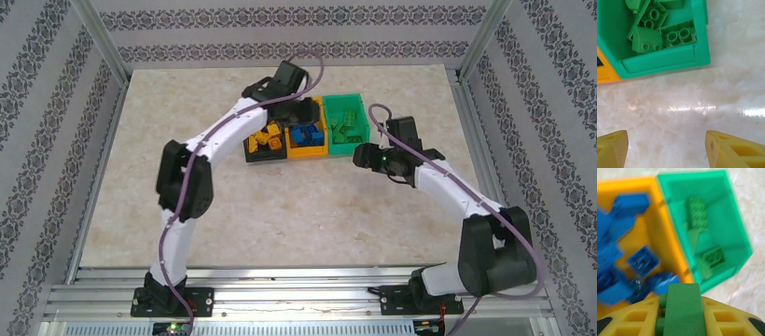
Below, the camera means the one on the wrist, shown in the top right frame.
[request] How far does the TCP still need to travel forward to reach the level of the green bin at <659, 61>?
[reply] 92 mm along the approach axis.
